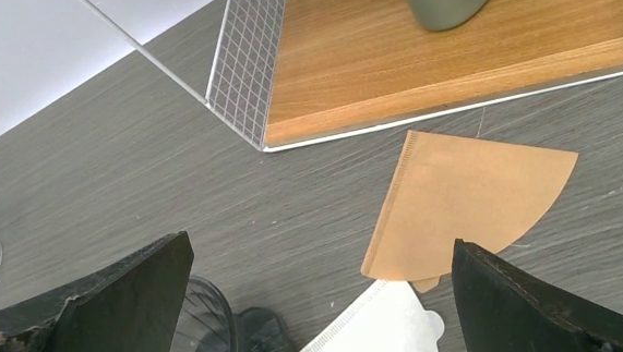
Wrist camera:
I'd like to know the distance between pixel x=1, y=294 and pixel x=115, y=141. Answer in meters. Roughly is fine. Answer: 0.22 m.
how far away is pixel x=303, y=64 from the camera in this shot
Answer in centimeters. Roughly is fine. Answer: 43 cm.
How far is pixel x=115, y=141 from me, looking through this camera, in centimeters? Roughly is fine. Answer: 57 cm.
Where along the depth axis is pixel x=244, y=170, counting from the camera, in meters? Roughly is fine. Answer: 0.43 m.
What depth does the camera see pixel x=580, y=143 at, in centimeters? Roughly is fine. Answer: 29 cm.
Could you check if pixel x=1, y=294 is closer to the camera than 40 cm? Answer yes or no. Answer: No.
